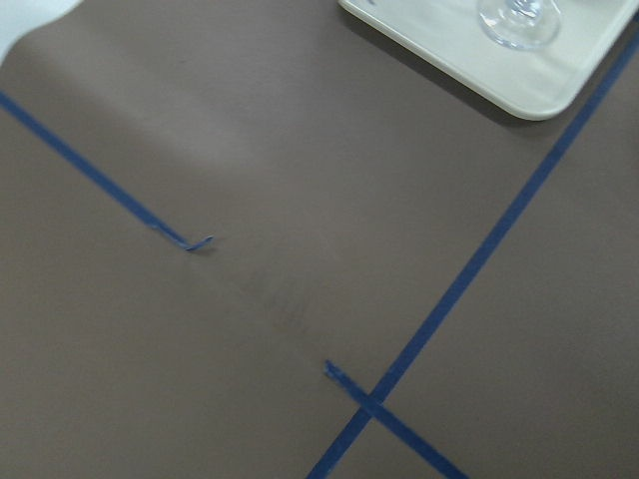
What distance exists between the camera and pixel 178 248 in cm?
34.3

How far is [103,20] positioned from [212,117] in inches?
5.62

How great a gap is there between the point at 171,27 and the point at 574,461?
45.2cm

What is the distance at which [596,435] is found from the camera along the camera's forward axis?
0.301 metres

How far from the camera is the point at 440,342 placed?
0.320 m

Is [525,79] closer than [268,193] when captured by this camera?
No

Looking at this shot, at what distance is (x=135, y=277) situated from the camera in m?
0.337

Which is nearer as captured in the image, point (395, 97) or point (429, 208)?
point (429, 208)

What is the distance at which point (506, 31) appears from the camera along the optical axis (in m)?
0.394

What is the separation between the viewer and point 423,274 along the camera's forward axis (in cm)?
33.4

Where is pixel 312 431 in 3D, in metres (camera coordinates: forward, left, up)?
(0.305, 0.005, -0.124)

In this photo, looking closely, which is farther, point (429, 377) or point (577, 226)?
point (577, 226)

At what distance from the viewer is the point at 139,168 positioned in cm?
36.3

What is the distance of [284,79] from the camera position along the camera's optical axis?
38.5cm

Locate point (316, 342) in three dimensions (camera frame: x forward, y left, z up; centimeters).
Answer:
(32.1, 0.3, -7.0)

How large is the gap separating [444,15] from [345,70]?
0.102 metres

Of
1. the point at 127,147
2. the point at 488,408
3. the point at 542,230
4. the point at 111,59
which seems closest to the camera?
the point at 488,408

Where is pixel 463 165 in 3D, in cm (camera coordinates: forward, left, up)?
(36.0, -11.1, 6.0)

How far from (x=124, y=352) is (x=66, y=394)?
0.046 m

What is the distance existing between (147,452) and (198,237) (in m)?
0.149

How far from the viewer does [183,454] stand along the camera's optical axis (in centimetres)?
30.2

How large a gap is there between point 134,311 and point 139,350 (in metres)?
0.028

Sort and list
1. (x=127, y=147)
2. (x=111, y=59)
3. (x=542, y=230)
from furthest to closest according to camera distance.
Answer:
(x=111, y=59), (x=127, y=147), (x=542, y=230)
